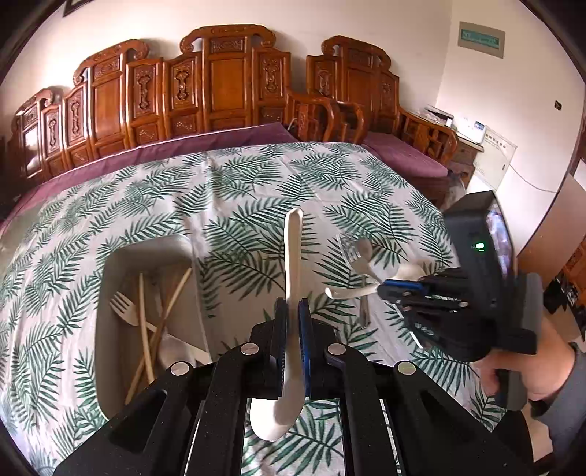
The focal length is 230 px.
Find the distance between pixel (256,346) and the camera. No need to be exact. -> 8 cm
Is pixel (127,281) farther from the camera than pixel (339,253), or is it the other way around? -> pixel (339,253)
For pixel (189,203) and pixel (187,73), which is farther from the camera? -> pixel (187,73)
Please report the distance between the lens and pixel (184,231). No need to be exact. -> 32 cm
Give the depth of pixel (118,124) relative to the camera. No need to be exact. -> 80 cm
